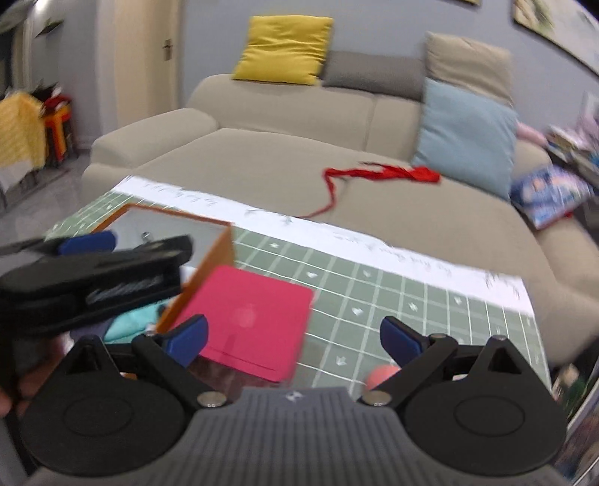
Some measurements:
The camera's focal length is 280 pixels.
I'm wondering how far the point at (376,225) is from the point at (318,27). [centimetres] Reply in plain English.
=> Straight line: 107.6 centimetres.
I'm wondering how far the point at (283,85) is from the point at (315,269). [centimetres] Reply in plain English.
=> Straight line: 103.3 centimetres.
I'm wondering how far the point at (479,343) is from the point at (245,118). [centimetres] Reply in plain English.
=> Straight line: 127.5 centimetres.
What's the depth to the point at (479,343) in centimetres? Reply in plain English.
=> It's about 37.8 centimetres away.
